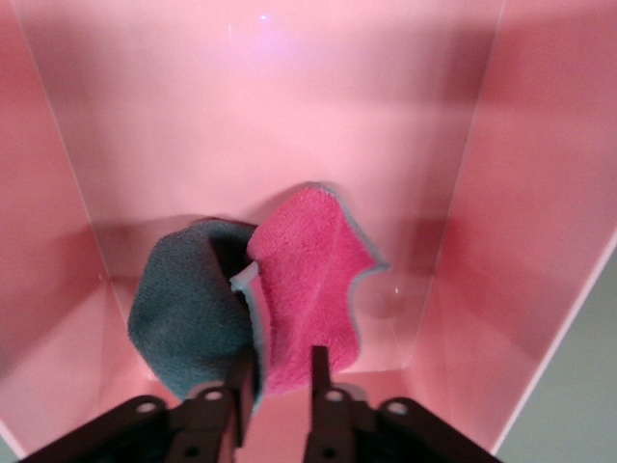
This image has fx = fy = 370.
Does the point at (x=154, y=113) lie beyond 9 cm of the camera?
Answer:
yes
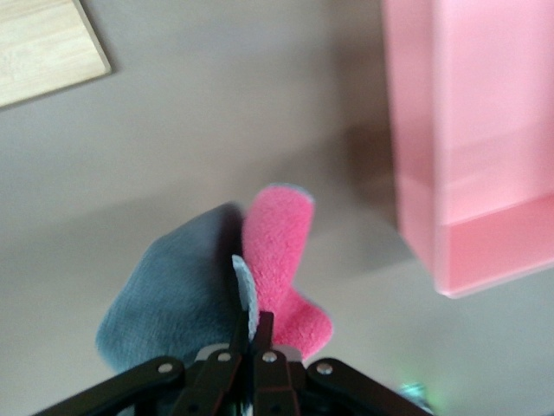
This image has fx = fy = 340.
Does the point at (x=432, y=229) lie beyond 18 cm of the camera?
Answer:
yes
